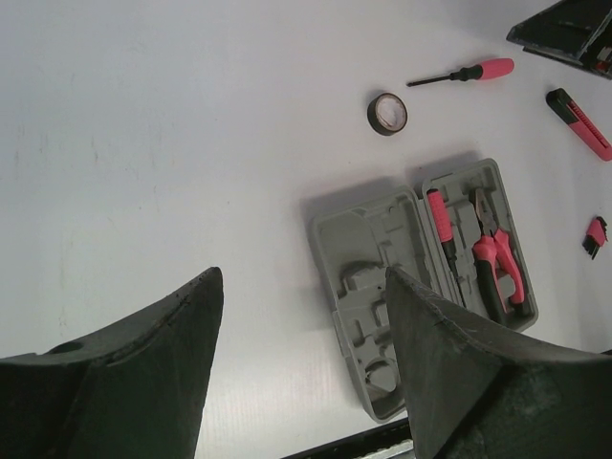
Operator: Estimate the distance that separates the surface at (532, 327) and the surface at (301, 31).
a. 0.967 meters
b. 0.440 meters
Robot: b
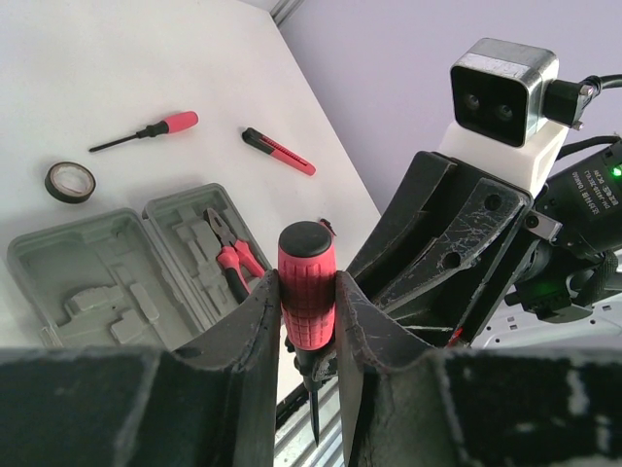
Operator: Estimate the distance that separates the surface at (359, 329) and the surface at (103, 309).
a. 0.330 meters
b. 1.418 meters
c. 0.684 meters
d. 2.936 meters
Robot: a
